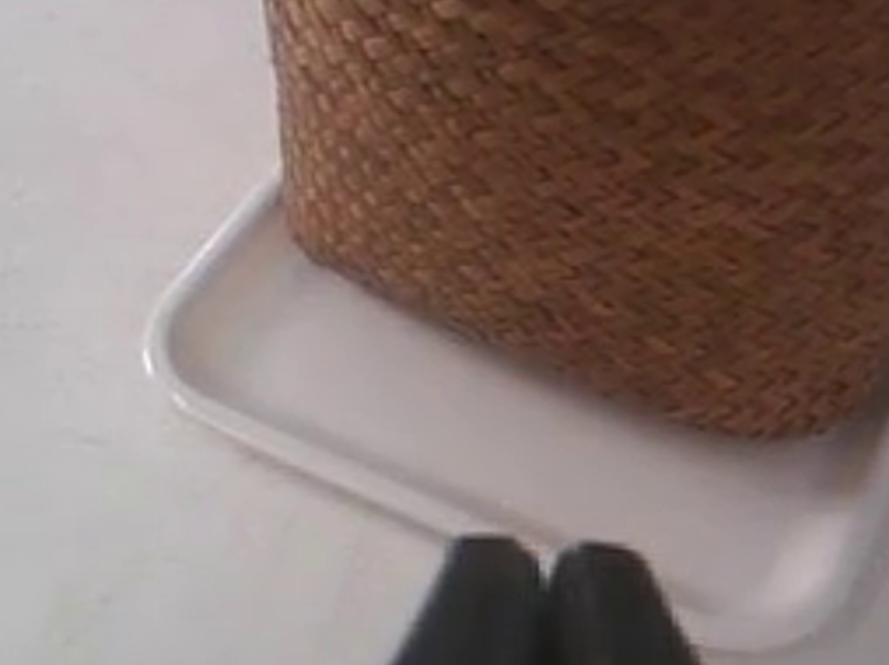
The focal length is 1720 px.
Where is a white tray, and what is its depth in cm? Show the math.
Location: (404, 414)
Edge pixels: (155, 319), (883, 524)
Span in pixels = sqrt((883 - 155)**2 + (524 - 319)**2) = 756 px
Real span ~ 19.8 cm
Distance = focal length * real span / span in pixels = 1720 * 19.8 / 756 = 45.0 cm
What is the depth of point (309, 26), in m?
0.38
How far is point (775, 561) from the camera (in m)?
0.42
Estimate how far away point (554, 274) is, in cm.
40.1
